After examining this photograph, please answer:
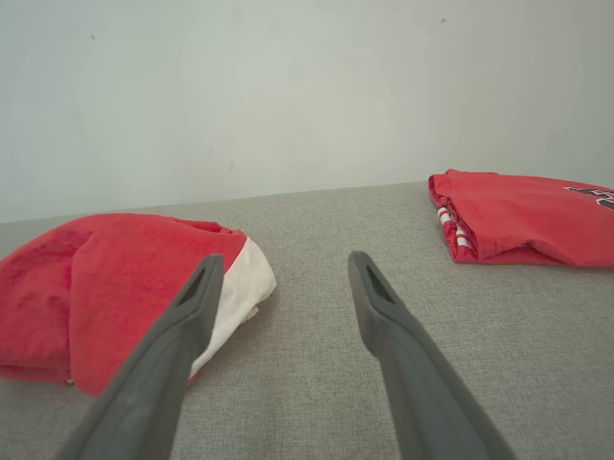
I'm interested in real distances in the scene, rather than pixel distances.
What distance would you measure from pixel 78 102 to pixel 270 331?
60.3 cm

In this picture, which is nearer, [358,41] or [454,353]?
[454,353]

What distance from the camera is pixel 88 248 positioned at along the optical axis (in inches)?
6.66

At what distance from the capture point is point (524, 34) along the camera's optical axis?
0.522 metres

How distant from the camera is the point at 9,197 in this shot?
643 mm

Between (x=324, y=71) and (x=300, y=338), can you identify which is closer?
(x=300, y=338)

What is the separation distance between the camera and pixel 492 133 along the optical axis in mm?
595

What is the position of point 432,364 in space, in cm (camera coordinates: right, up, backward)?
(2.7, -2.9, -6.7)

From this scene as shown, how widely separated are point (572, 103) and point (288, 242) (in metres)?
0.595

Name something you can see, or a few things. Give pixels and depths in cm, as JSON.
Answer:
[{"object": "garment", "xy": [79, 294], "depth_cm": 15.5}]

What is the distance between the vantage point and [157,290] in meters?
0.169

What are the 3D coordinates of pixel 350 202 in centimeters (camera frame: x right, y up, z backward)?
(5.4, 3.4, -39.9)

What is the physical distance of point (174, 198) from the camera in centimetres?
65.0

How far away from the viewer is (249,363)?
0.648ft

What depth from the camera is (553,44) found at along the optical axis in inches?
20.75

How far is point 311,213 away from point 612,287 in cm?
27.6

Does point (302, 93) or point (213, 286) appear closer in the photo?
point (213, 286)

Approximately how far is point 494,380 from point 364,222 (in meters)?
0.196
